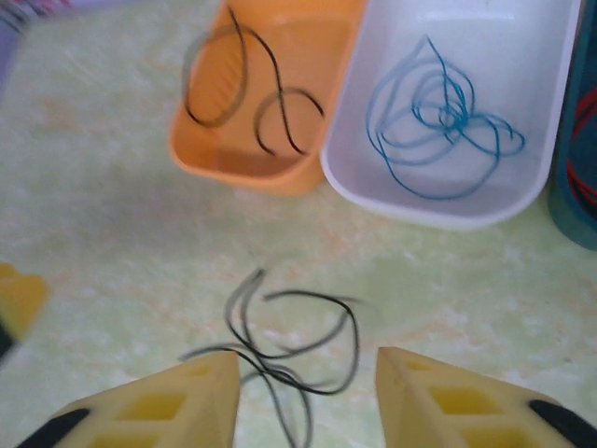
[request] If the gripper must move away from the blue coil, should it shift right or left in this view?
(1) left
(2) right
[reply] (1) left
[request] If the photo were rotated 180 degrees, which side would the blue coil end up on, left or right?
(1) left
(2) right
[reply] (1) left
